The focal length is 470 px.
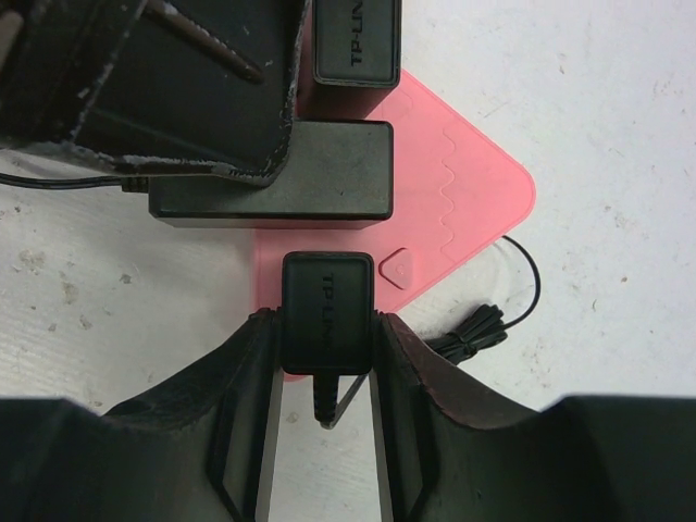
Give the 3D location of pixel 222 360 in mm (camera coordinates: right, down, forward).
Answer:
(-26, 21, 97)

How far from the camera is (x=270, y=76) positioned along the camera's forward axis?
0.336ft

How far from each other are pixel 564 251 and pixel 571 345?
55 millimetres

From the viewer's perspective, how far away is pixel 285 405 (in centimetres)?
21.2

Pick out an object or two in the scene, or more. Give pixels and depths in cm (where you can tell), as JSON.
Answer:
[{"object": "small TP-LINK plug", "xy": [325, 306], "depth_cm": 13.1}, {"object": "bundled cable", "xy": [465, 332]}]

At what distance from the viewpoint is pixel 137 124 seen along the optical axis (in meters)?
0.076

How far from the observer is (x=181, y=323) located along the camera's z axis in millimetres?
193

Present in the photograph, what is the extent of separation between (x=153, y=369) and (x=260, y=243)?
6.7 centimetres

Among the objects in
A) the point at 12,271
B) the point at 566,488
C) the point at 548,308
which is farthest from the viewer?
the point at 548,308

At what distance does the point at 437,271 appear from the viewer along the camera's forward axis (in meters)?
0.188

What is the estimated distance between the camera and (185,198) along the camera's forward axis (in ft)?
0.424

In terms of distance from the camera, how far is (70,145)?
0.196 feet

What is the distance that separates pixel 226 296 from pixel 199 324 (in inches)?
0.64

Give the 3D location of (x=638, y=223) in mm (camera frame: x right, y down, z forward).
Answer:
(182, -24, 299)

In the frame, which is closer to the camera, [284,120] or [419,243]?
[284,120]

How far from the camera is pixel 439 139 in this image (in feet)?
0.617

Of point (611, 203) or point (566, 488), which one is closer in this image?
point (566, 488)

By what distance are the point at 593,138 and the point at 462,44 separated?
102mm
